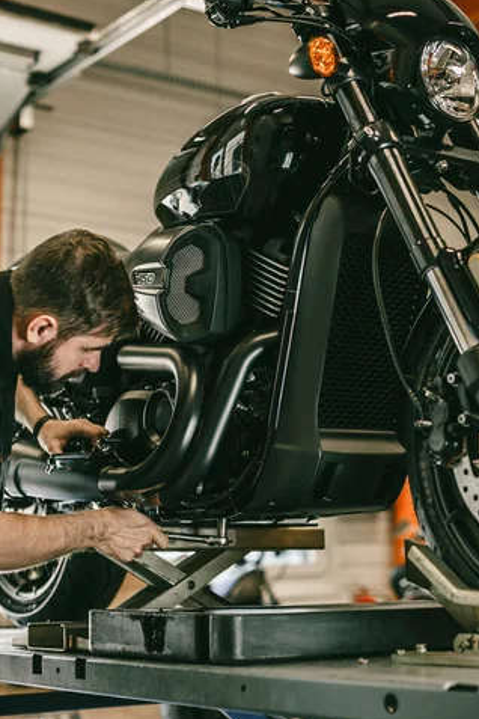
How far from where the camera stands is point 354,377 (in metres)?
2.72

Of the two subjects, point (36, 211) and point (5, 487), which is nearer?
point (5, 487)

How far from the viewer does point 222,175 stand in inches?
109

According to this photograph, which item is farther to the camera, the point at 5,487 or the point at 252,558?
the point at 252,558

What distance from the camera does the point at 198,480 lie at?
267 cm

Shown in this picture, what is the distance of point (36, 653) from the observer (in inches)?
101

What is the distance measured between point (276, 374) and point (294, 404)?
77mm

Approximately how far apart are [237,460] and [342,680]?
0.93 metres

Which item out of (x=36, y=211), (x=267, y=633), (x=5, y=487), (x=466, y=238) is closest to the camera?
(x=267, y=633)

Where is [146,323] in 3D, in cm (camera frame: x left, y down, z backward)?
(24, -9, -304)

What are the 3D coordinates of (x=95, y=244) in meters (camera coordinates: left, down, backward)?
(0.33, -0.26, -2.68)

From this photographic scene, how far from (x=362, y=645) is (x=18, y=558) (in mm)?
718

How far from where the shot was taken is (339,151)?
2.77 metres

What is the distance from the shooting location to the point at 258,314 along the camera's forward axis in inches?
110

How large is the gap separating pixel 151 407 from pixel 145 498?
22 centimetres

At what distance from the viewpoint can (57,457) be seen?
118 inches

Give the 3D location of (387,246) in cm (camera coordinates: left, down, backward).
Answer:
(-34, -26, -271)

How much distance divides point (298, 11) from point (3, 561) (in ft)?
4.42

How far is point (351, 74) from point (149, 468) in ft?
3.21

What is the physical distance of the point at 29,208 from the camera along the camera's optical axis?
337 inches

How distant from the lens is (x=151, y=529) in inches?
98.4

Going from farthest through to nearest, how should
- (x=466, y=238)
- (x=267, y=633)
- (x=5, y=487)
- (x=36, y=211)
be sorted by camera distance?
(x=36, y=211)
(x=5, y=487)
(x=466, y=238)
(x=267, y=633)
